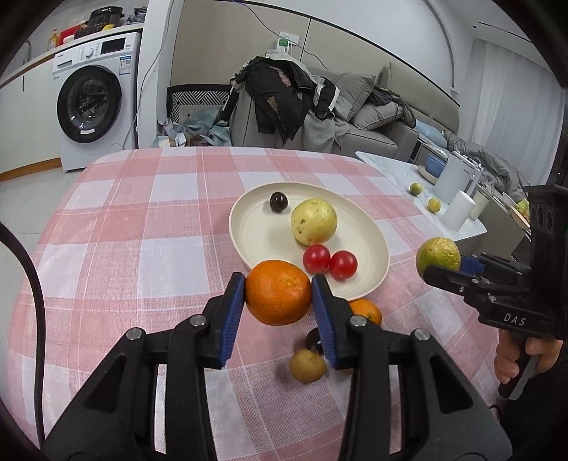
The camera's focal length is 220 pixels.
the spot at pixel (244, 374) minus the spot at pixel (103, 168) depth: -16.1 cm
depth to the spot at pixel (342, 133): 120.1 cm
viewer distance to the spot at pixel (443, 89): 190.9 cm
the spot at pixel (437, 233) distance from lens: 36.5 cm
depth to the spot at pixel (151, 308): 16.0 cm
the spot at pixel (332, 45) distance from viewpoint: 137.7 cm
